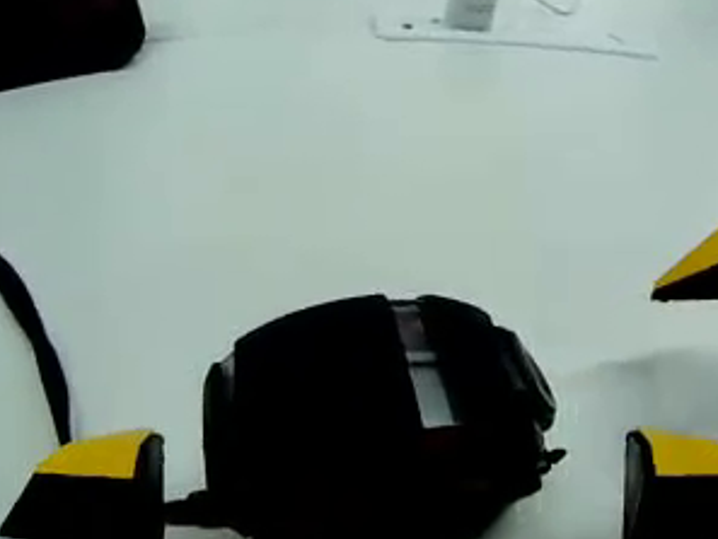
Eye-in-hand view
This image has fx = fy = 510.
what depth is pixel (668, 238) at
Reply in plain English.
From where the picture was taken, pixel (668, 238) is about 26.0 cm away.

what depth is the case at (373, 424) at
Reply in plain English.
From where the picture was taken, the case at (373, 424) is about 9.6 cm away.

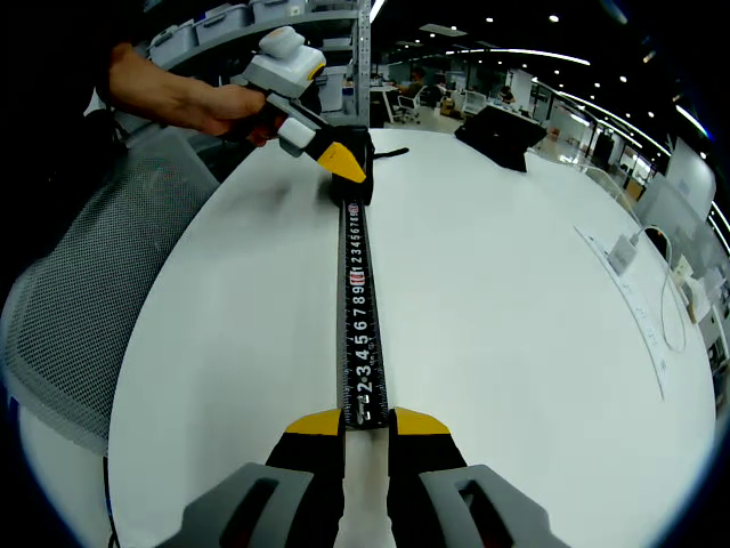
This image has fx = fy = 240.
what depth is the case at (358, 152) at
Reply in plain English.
From where the picture was taken, the case at (358, 152) is about 22.0 cm away.

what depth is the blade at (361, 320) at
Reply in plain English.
From where the picture was taken, the blade at (361, 320) is about 14.8 cm away.

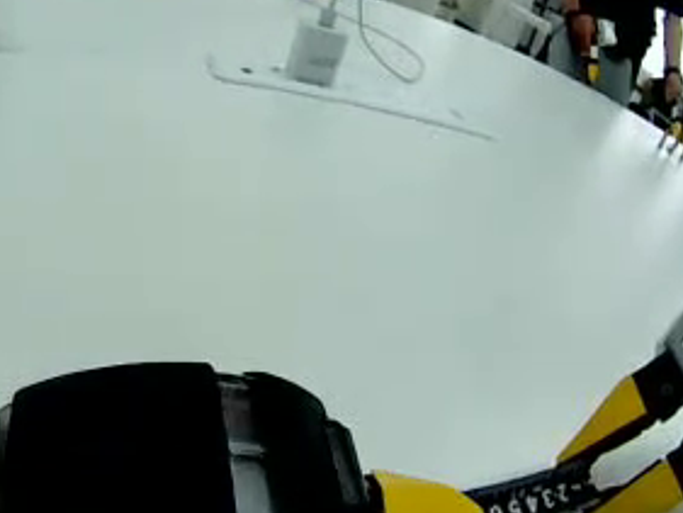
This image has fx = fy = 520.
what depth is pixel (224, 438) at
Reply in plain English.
From where the picture was taken, pixel (224, 438) is about 8.0 cm away.

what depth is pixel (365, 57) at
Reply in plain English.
From where the picture was taken, pixel (365, 57) is about 60.8 cm away.

